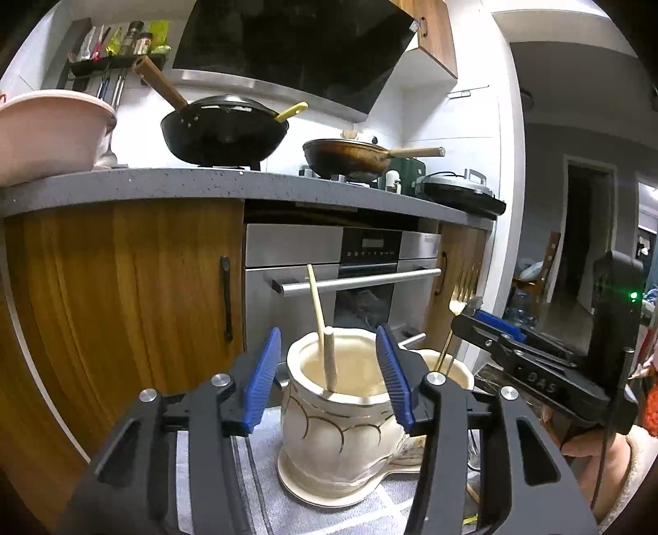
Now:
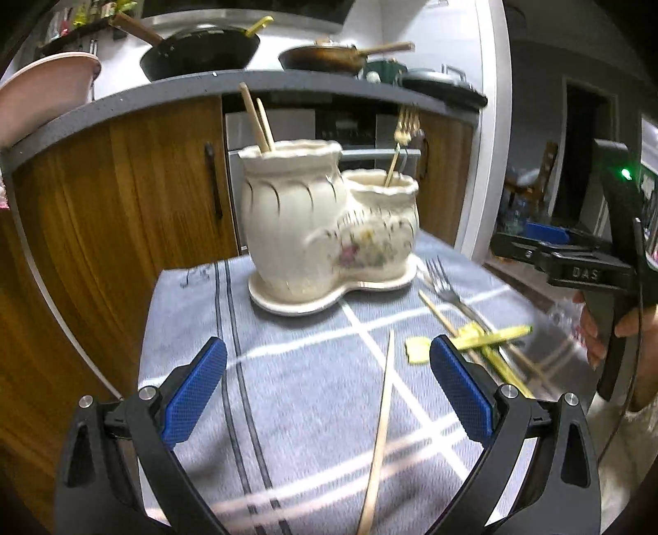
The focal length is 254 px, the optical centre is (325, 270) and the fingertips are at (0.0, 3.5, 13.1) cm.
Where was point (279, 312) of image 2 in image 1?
[317, 504]
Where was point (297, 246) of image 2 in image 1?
[354, 470]
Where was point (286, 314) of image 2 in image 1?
[323, 506]
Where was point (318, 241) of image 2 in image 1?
[376, 464]
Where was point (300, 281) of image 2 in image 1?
[345, 485]
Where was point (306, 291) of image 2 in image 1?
[349, 488]
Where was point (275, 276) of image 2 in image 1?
[319, 480]
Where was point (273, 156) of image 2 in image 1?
[344, 401]
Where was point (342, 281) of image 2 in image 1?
[384, 470]
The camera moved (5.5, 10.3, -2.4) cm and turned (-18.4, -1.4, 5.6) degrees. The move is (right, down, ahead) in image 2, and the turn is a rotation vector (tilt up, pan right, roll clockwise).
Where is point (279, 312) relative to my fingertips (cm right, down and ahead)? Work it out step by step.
Match in image 1: (317, 504)
Lens distortion: too large to triangulate
Depth ≈ 22.0 cm
Right of the camera ≈ -4.1 cm
Down from the camera ≈ 3.8 cm
From the fingertips = (right, down, depth) - fingertips = (-4.1, 3.8, 22.0) - (0.0, 3.5, 13.1) = (-4.1, 0.3, 8.9) cm
Between the fingers? no
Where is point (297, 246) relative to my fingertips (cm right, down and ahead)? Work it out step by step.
Match in image 1: (354, 470)
Lens distortion: too large to triangulate
Depth ≈ 18.9 cm
Right of the camera = (x - centre x) × depth / focal length = (297 - 325) × 18.9 / 254 = -2.1 cm
Down from the camera = (y - centre y) × depth / focal length = (246 - 270) × 18.9 / 254 = -1.8 cm
From the fingertips = (right, down, depth) - fingertips = (-2.1, -1.8, 18.9) - (0.0, 3.5, 13.1) = (-2.1, -5.3, 5.8) cm
Between the fingers? no
